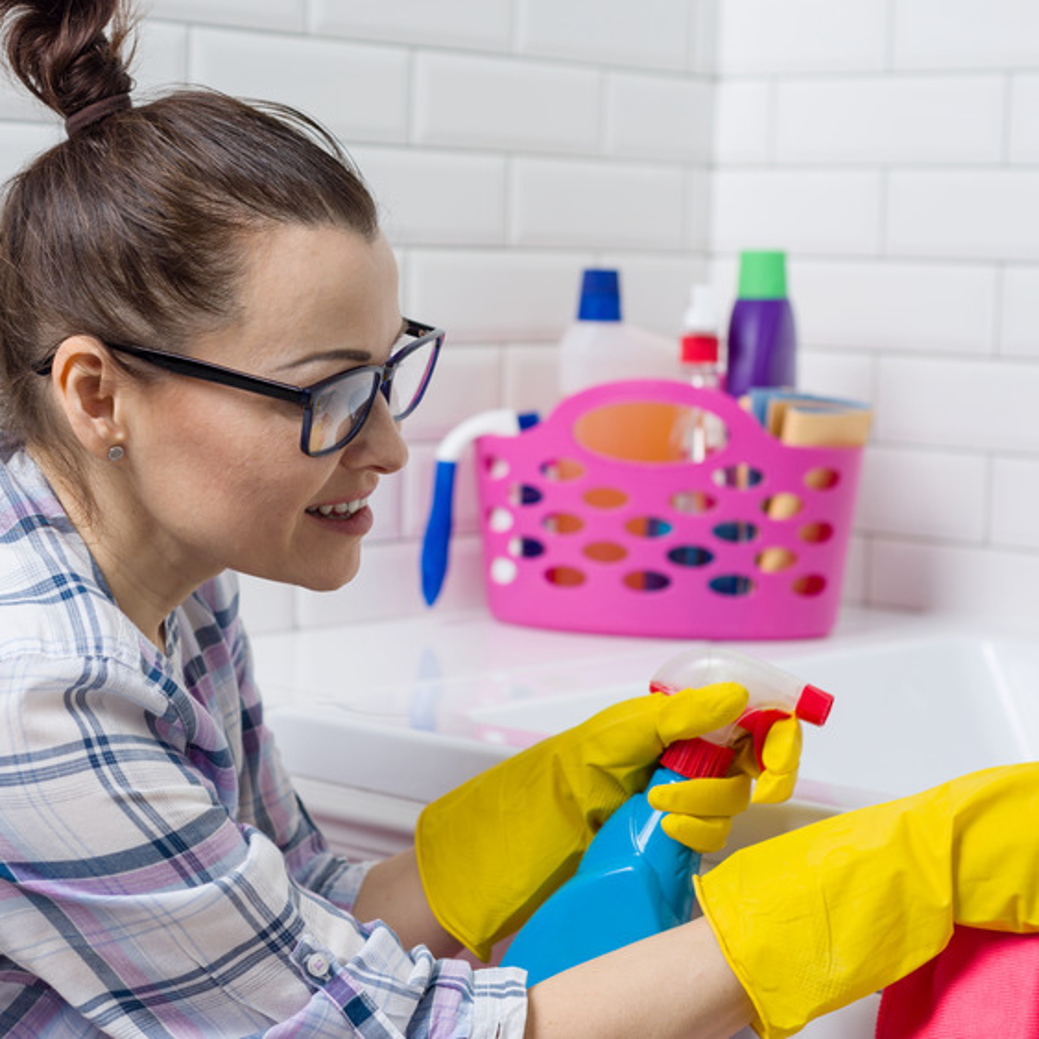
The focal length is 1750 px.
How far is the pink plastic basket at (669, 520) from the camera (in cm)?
156.8
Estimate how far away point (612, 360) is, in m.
1.642
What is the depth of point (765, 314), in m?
1.645
